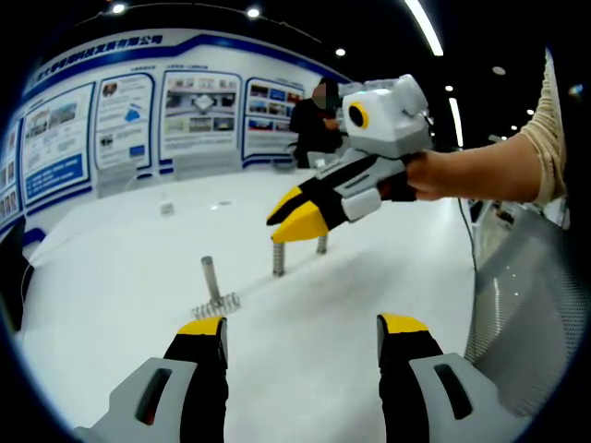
**Compare the depth of the surface at column 259, row 281 and the surface at column 290, row 83; which is closer to the camera?**
The surface at column 259, row 281.

**Is it the surface at column 247, row 163 or the surface at column 270, row 211 that's farther from the camera?**
The surface at column 247, row 163.

**Would the surface at column 141, row 237 be farther from the viewpoint than the surface at column 325, row 314?**
Yep.

**How far away from the viewer does the surface at column 427, row 322 sit (m)?**
0.169 metres.

**Now find how far the surface at column 247, row 163 is from the surface at column 259, row 281. Answer in m.**
2.318 metres.

**what's the real distance the surface at column 325, row 314 to the surface at column 290, row 83
Answer in m.**
2.960 metres.

**I need the actual distance from the surface at column 270, row 211 to the surface at column 141, row 237, not the on-screen one. Answer in m.**
0.310 metres.

